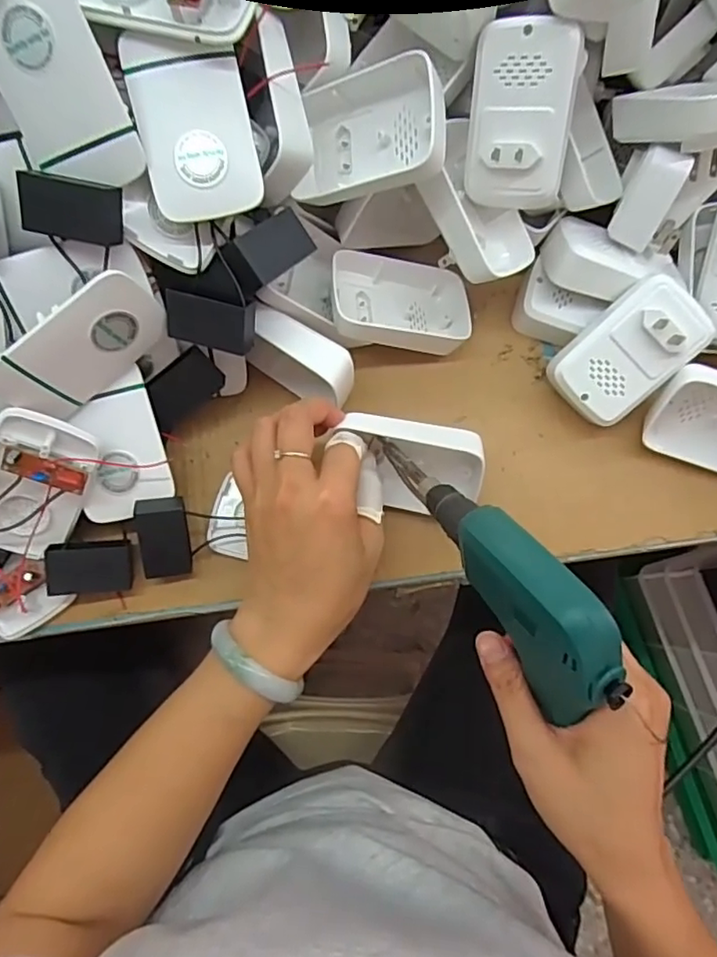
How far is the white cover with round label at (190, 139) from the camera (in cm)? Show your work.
Edge pixels: (173, 41), (215, 220)
Real span across the view ~ 9.7 cm
Span in pixels = sqrt((215 - 173)**2 + (220 - 41)**2) = 184 px
Focal length ~ 580 px
Depth = focal length * real span / span in pixels = 580 * 9.7 / 184 = 30.6 cm
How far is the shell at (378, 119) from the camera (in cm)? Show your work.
Edge pixels: (424, 52), (297, 201)
Real span across the view ~ 11.1 cm
Span in pixels = sqrt((424 - 297)**2 + (201 - 52)**2) = 196 px
Depth = focal length * real span / span in pixels = 580 * 11.1 / 196 = 32.8 cm
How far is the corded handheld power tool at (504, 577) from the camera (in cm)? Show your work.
Edge pixels: (385, 437), (561, 727)
Real span across the view ~ 17.2 cm
Span in pixels = sqrt((561 - 385)**2 + (727 - 437)**2) = 339 px
Depth = focal length * real span / span in pixels = 580 * 17.2 / 339 = 29.4 cm
